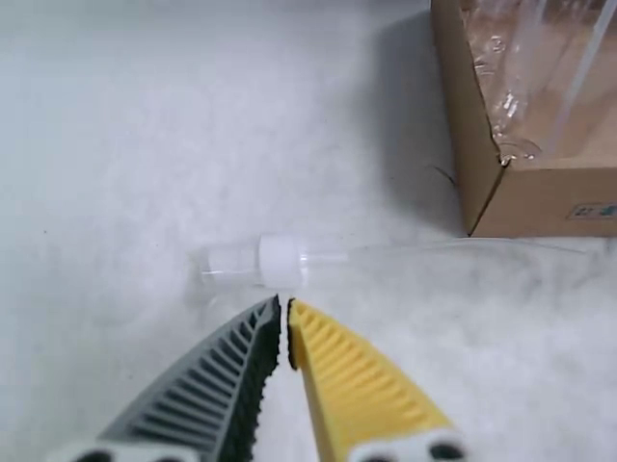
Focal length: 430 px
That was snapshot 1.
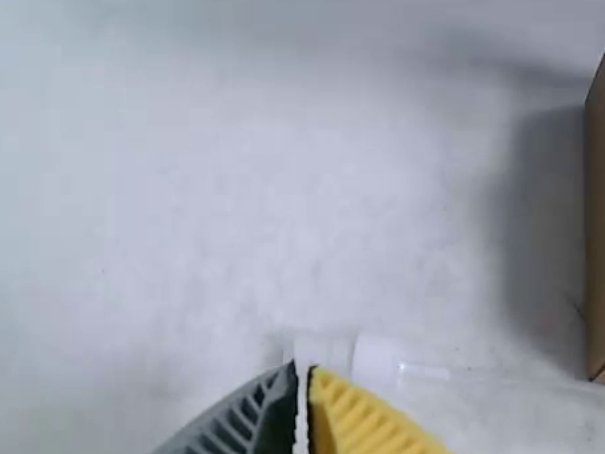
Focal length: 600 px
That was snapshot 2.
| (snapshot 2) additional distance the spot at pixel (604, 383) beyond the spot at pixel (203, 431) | 0.108m. |
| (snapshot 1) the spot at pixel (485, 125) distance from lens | 0.160m. |
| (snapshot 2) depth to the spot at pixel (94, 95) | 0.313m. |
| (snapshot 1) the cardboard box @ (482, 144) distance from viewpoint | 0.165m. |
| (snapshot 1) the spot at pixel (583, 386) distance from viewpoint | 0.157m. |
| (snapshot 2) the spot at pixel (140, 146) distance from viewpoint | 0.293m. |
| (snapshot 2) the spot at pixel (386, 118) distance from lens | 0.295m. |
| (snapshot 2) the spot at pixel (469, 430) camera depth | 0.206m. |
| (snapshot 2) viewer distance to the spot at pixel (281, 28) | 0.336m. |
